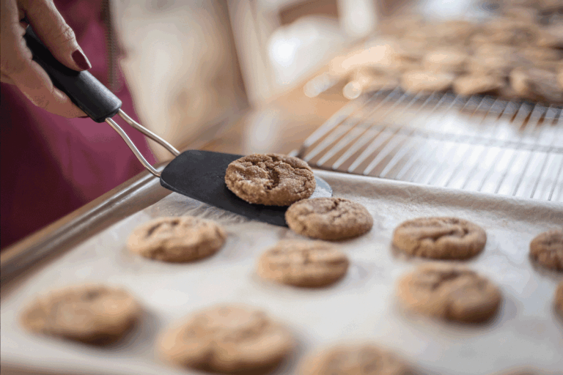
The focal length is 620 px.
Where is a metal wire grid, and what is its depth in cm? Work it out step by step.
Location: (445, 143)
Edge pixels: (311, 135), (561, 150)
Span in pixels = √((561 - 311)² + (150 - 135)²) = 250 px
True span ≈ 26.1 cm
Distance = focal length × true span / span in pixels = 620 × 26.1 / 250 = 64.7 cm
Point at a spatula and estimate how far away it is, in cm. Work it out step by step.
Location: (182, 167)
Edge pixels: (26, 42), (286, 224)
Span in pixels = √((286 - 26)² + (224 - 42)²) = 317 px
True span ≈ 24.7 cm
Distance = focal length × true span / span in pixels = 620 × 24.7 / 317 = 48.3 cm
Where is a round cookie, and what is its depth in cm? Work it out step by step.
Location: (227, 340)
Edge pixels: (161, 342), (293, 339)
Span in pixels = √((293 - 161)² + (342 - 339)²) = 132 px
True span ≈ 7.6 cm
Distance = focal length × true span / span in pixels = 620 × 7.6 / 132 = 35.7 cm
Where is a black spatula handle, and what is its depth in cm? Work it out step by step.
Location: (75, 83)
Edge pixels: (24, 36), (113, 116)
Span in pixels = √((113 - 24)² + (116 - 36)²) = 120 px
True span ≈ 9.2 cm
Distance = focal length × true span / span in pixels = 620 × 9.2 / 120 = 47.5 cm
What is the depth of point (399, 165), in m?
0.610
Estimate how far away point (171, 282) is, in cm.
41.6
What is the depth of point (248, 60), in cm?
104.3
